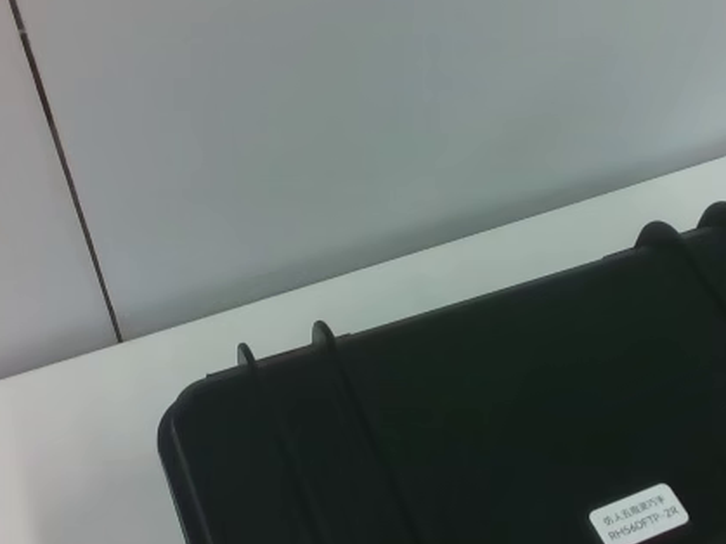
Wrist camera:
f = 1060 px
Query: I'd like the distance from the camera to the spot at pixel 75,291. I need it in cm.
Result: 49.4
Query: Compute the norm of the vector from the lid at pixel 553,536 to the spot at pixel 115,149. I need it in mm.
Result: 238
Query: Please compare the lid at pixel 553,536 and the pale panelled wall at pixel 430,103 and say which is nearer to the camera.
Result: lid
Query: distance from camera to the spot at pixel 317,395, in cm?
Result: 35.8
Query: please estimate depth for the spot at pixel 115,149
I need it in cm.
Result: 44.0
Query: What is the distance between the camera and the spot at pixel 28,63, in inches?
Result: 15.6
